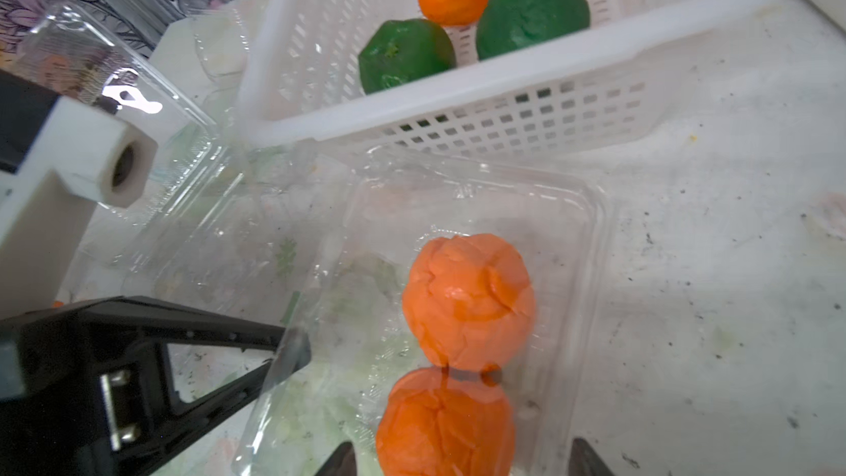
Operator: How far left/right must the TCP travel to sit in line with the white basket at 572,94? Tell me briefly.
Robot: From here, 2.1 inches to the right.
Operator: With 10 inches more along my pointing direction, would I still be short of the white basket? Reply YES or NO.
Robot: NO.
Operator: Forward gap along the approach axis between gripper tips and the lumpy orange at 470,304? Tell me briefly.
Robot: About 2.6 inches, forward only.
Operator: Is the white basket higher or lower than the gripper's aim point in the wrist camera, and by what distance? Answer in a sentence.
Robot: You need 3.2 inches up.
Operator: In the wrist cam, what up/down offset separates the end effector's pointing axis from the lumpy orange at 470,304? Answer in a sentence.
Robot: I'd say 0.1 inches up.
